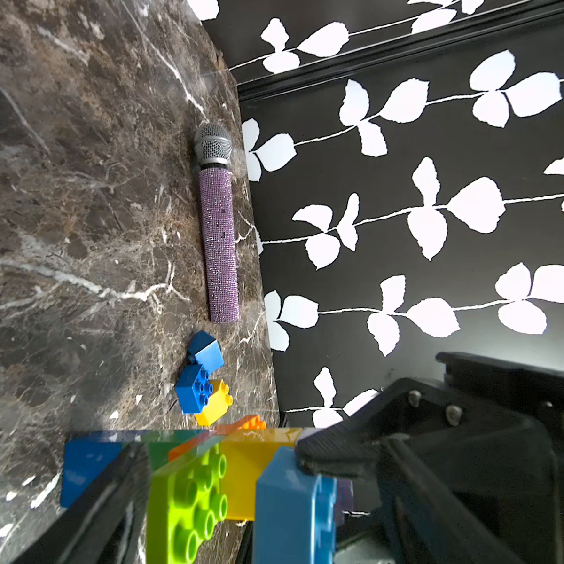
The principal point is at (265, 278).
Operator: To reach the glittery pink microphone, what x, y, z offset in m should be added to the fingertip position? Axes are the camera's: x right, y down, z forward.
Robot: [-0.058, -0.208, 0.298]
